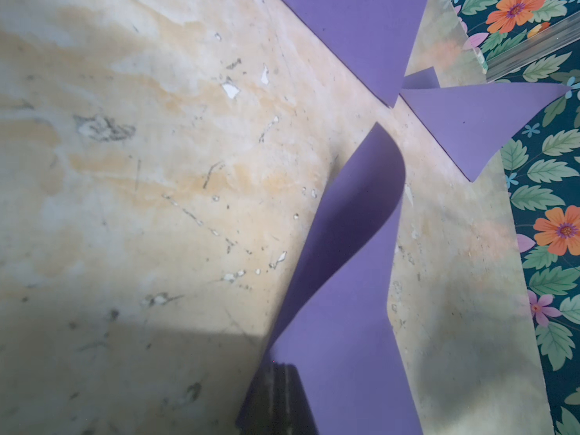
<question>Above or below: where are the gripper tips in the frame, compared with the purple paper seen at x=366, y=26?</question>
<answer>below</answer>
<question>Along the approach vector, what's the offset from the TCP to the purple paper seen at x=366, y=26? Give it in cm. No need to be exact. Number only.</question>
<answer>14</answer>
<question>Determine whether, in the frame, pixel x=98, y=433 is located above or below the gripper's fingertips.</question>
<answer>below</answer>
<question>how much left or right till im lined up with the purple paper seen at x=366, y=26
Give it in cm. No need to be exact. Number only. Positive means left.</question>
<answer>-5</answer>
